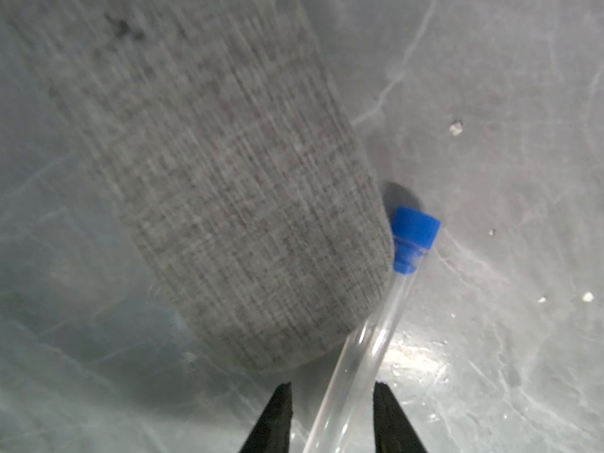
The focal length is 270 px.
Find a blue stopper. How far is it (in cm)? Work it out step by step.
Location: (415, 228)
Edge pixels: (397, 271), (420, 211)
Span in the image = sqrt((420 - 397)^2 + (271 - 211)^2) = 64 px
Real span ≈ 2.2 cm
Distance from the camera = focal length * real span / span in the image = 270 * 2.2 / 64 = 9.3 cm
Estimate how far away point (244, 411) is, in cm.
10.9
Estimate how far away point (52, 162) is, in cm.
8.6
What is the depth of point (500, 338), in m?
0.116
